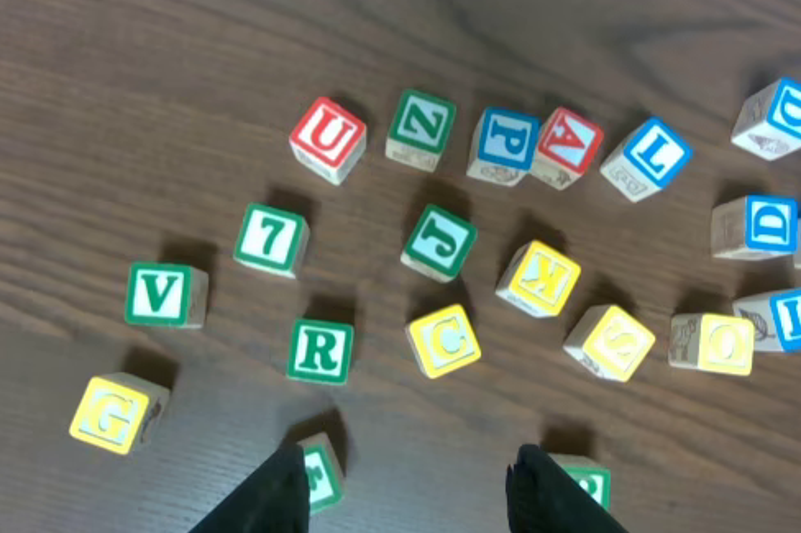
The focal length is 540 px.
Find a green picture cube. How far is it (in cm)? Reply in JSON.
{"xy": [421, 130], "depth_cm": 28.0}
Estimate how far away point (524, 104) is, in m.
0.32
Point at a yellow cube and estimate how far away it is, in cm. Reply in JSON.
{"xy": [442, 337], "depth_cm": 27.0}
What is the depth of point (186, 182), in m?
0.30
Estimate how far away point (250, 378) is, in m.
0.29
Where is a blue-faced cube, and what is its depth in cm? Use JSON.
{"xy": [642, 166], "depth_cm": 28.7}
